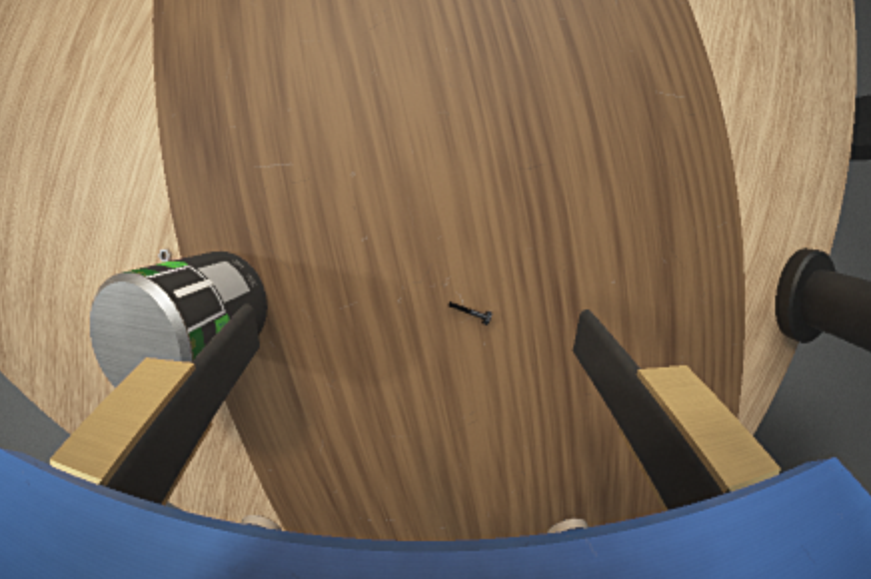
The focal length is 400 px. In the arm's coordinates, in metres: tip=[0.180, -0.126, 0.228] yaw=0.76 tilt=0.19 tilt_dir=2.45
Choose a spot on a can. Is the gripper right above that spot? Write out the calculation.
Can: at (170, 310)
Spot straight below the gripper: (422, 265)
Offset right in the image ≈ -0.117 m
Offset up in the image ≈ -0.009 m
Image right, in the arm's axes = (cos(yaw), sin(yaw)) = (cos(0.76), sin(0.76)) = (0.725, 0.689)
Image up, in the arm's axes = (-sin(yaw), cos(yaw)) = (-0.689, 0.725)
Move = offset right * image right + offset up * image up = -0.117 * (0.725, 0.689) + (-0.009) * (-0.689, 0.725) = (-0.079, -0.087) m
New position = tip + move = (0.180, -0.126) + (-0.079, -0.087) = (0.101, -0.213) m
Length of the move = sqrt((-0.079)^2 + (-0.087)^2) = 0.118 m
Lined up (within 0.02 m)? 0.118 >= 0.02, so no
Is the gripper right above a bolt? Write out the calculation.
Bolt: at (472, 312)
Spot straight below the gripper: (422, 265)
Offset right in the image ≈ 0.033 m
Offset up in the image ≈ -0.030 m
Image right, in the arm's axes = (cos(yaw), sin(yaw)) = (cos(0.76), sin(0.76)) = (0.725, 0.689)
Image up, in the arm's axes = (-sin(yaw), cos(yaw)) = (-0.689, 0.725)
Move = offset right * image right + offset up * image up = 0.033 * (0.725, 0.689) + (-0.030) * (-0.689, 0.725) = (0.045, 0.001) m
New position = tip + move = (0.180, -0.126) + (0.045, 0.001) = (0.225, -0.125) m
Length of the move = sqrt(0.045^2 + 0.001^2) = 0.045 m
Lined up (within 0.02 m)? 0.045 >= 0.02, so no
